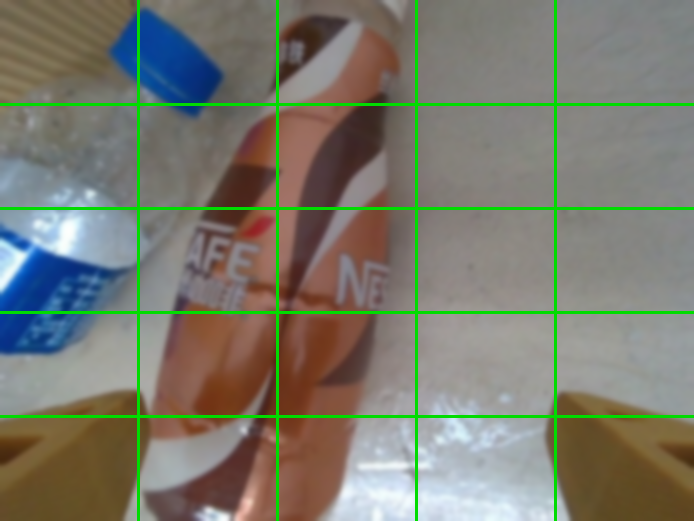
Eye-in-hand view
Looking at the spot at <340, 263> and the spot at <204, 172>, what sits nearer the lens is the spot at <340, 263>.
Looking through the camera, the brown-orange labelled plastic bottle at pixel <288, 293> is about 10 centimeters away.
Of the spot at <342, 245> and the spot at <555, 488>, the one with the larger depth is the spot at <555, 488>.
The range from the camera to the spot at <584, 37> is 13 centimeters.
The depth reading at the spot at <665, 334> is 13 centimeters.
